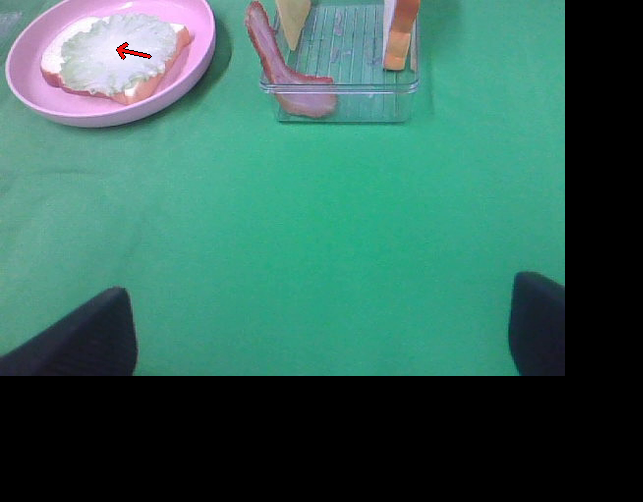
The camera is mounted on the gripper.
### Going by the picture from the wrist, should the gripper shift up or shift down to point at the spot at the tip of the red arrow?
up

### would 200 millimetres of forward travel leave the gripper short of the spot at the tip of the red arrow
yes

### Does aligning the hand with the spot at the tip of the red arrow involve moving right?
no

